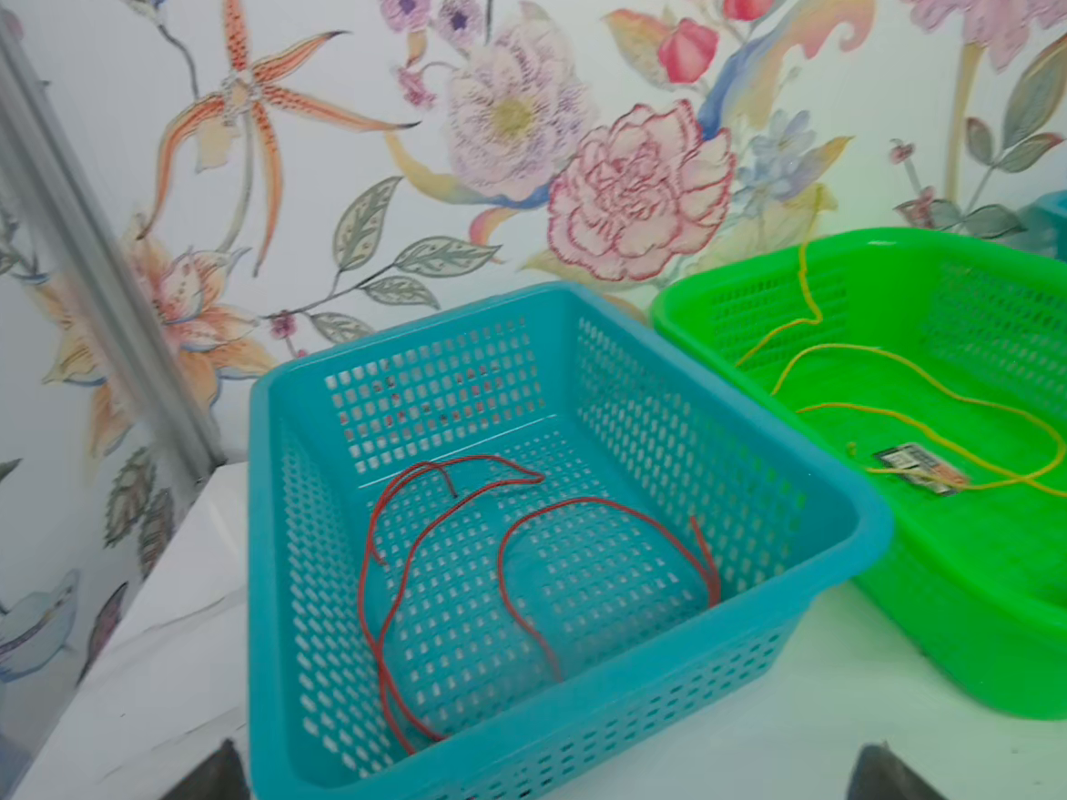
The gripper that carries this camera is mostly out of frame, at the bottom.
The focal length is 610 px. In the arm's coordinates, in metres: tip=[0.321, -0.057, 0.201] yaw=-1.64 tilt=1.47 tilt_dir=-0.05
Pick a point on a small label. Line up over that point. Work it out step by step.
Small label: at (938, 476)
Going straight down, the gripper lands: below the picture
Offset right in the picture ≈ 0.234 m
Offset up in the picture ≈ 0.275 m
Picture right, in the arm's axes = (cos(yaw), sin(yaw)) = (cos(-1.64), sin(-1.64)) = (-0.069, -0.998)
Picture up, in the arm's axes = (-sin(yaw), cos(yaw)) = (0.998, -0.069)
Move = offset right * picture right + offset up * picture up = 0.234 * (-0.069, -0.998) + 0.275 * (0.998, -0.069) = (0.258, -0.253) m
New position = tip + move = (0.321, -0.057) + (0.258, -0.253) = (0.579, -0.310) m
Length of the move = sqrt(0.258^2 + (-0.253)^2) = 0.361 m
Lined up already (within 0.02 m)? 0.361 >= 0.02, so no
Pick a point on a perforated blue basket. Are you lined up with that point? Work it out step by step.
Perforated blue basket: at (532, 377)
Going straight down, the gripper lands: below the picture
Offset right in the picture ≈ -0.036 m
Offset up in the picture ≈ 0.413 m
Picture right, in the arm's axes = (cos(yaw), sin(yaw)) = (cos(-1.64), sin(-1.64)) = (-0.069, -0.998)
Picture up, in the arm's axes = (-sin(yaw), cos(yaw)) = (0.998, -0.069)
Move = offset right * picture right + offset up * picture up = -0.036 * (-0.069, -0.998) + 0.413 * (0.998, -0.069) = (0.415, 0.007) m
New position = tip + move = (0.321, -0.057) + (0.415, 0.007) = (0.736, -0.050) m
Length of the move = sqrt(0.415^2 + 0.007^2) = 0.415 m
Lined up (within 0.02 m)? 0.415 >= 0.02, so no
